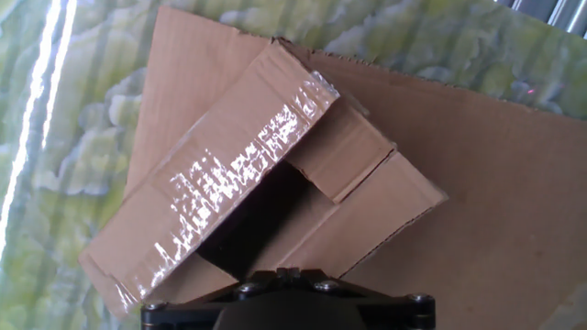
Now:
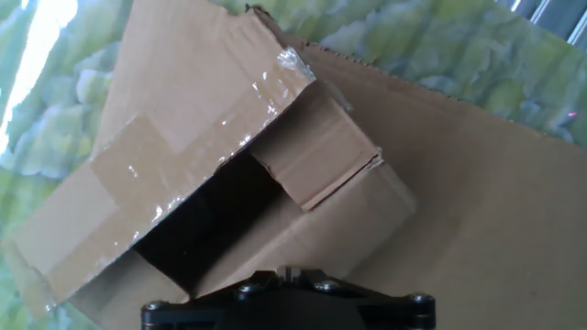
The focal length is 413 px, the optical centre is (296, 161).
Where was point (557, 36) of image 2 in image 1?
[537, 19]
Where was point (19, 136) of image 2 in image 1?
[61, 160]
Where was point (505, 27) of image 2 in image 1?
[490, 16]
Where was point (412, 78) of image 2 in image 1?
[410, 71]
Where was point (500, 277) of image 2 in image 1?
[507, 241]
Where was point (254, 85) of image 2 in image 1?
[285, 104]
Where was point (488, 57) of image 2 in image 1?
[477, 45]
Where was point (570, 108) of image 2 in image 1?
[557, 83]
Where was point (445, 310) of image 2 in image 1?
[460, 276]
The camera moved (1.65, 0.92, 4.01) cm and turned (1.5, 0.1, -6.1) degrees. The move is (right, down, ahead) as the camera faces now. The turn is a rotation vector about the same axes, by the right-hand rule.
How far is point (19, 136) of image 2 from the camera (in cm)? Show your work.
Match in image 1: (61, 160)
Lens distortion: small
Without the rotation = (61, 160) rotated by (-1.5, -0.1, 6.1) degrees = (61, 146)
Parallax in x = 61 - 19 = 42 px
Pixels from centre = 61 - 296 = -235 px
Depth = (focal length · move right - pixels from centre · move ahead) / parallax = (413 · 1.65 - (-235) · 4.01) / 42 = (681.45 - (-942.35)) / 42 = 1623.8 / 42 = 38.7 cm
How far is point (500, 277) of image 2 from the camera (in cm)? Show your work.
Match in image 1: (507, 241)
Lens distortion: small
Without the rotation = (507, 241) rotated by (-1.5, -0.1, 6.1) degrees = (497, 274)
Parallax in x = 497 - 500 = -3 px, too small to triangulate
Depth by eye ≈ 40.1 cm
